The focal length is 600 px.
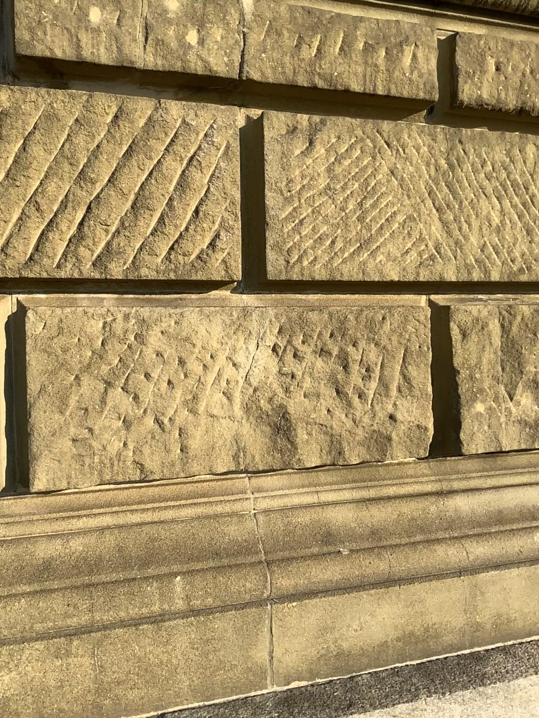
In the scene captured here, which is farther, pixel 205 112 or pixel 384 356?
pixel 384 356

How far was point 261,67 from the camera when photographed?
5.03ft

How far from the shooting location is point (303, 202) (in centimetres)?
159

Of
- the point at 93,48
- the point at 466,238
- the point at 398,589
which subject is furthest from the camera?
the point at 466,238

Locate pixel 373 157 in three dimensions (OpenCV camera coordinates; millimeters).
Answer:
(289, -535, 1643)

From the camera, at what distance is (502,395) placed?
177cm

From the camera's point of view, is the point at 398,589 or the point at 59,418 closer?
the point at 59,418

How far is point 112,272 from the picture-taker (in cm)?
146

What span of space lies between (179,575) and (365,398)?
2.21ft

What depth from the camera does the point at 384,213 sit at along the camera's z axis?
1.66 m

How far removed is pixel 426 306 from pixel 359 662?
101 centimetres

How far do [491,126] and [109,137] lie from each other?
1117 mm

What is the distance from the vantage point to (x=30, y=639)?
1.35 meters

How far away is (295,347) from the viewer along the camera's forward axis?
160 centimetres

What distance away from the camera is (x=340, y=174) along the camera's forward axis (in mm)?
1613

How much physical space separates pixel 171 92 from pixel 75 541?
114cm

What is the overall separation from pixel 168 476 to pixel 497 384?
99 cm

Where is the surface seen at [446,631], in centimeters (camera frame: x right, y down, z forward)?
(49, 77, 165)

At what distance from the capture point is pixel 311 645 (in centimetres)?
153

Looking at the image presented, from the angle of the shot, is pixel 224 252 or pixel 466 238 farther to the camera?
pixel 466 238

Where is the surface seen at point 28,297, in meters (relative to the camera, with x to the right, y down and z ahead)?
(-0.59, -0.13, 1.47)

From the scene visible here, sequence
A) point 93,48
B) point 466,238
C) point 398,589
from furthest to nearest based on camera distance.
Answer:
1. point 466,238
2. point 398,589
3. point 93,48

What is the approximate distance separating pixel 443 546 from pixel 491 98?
1.30 meters
